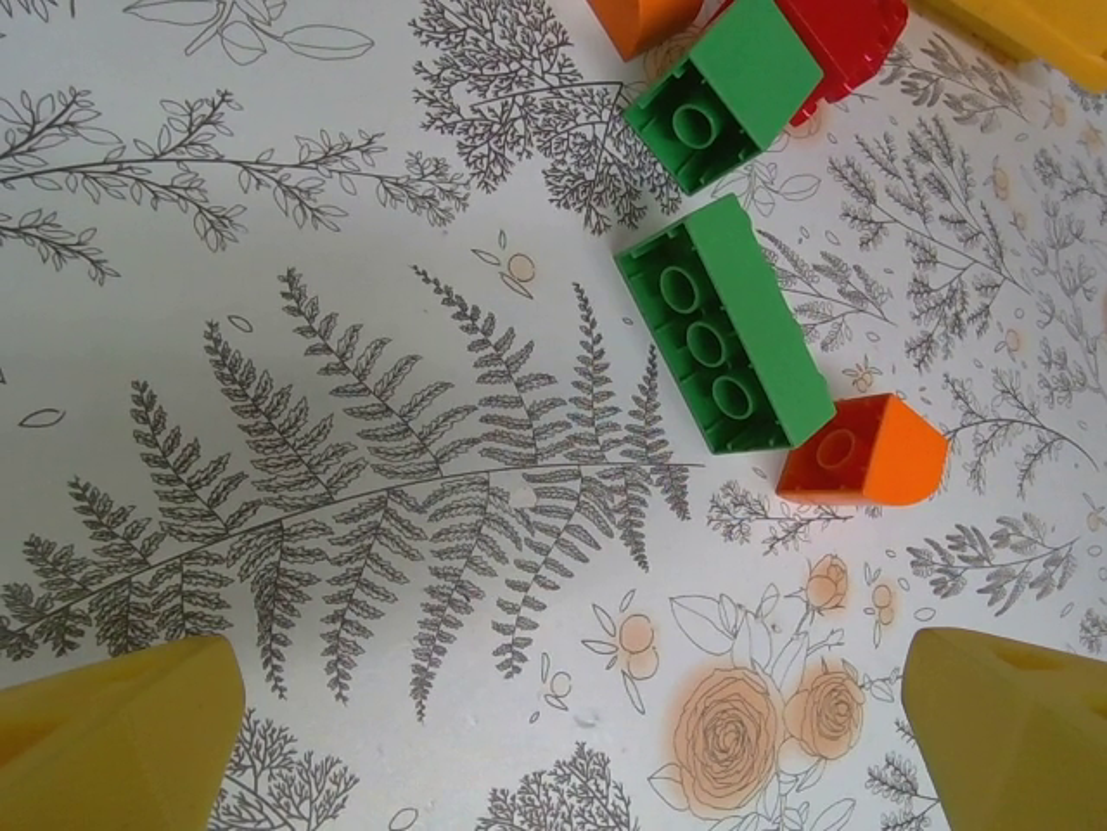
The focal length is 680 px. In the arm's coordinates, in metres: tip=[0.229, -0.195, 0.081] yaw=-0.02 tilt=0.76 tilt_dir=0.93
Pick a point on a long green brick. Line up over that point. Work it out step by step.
Long green brick: pixel (727, 331)
Spot straight below the gripper: (425, 608)
Offset right in the image ≈ 0.070 m
Offset up in the image ≈ 0.065 m
Image right, in the arm's axes = (cos(yaw), sin(yaw)) = (cos(-0.02), sin(-0.02)) = (1.000, -0.020)
Image up, in the arm's axes = (-sin(yaw), cos(yaw)) = (0.020, 1.000)
Move = offset right × image right + offset up × image up = 0.070 × (1.000, -0.020) + 0.065 × (0.020, 1.000) = (0.071, 0.064) m
Target = tip + move = (0.229, -0.195) + (0.071, 0.064) = (0.300, -0.131) m
Length of the move = √(0.071² + 0.064²) = 0.096 m
Lined up before the move (within 0.02 m)? 0.096 ≥ 0.02, so no
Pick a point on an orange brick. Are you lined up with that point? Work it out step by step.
Orange brick: pixel (860, 454)
Spot straight below the gripper: (425, 608)
Offset right in the image ≈ 0.113 m
Offset up in the image ≈ 0.035 m
Image right, in the arm's axes = (cos(yaw), sin(yaw)) = (cos(-0.02), sin(-0.02)) = (1.000, -0.020)
Image up, in the arm's axes = (-sin(yaw), cos(yaw)) = (0.020, 1.000)
Move = offset right × image right + offset up × image up = 0.113 × (1.000, -0.020) + 0.035 × (0.020, 1.000) = (0.114, 0.033) m
Target = tip + move = (0.229, -0.195) + (0.114, 0.033) = (0.343, -0.162) m
Length of the move = √(0.114² + 0.033²) = 0.119 m
Lined up (within 0.02 m)? 0.119 ≥ 0.02, so no
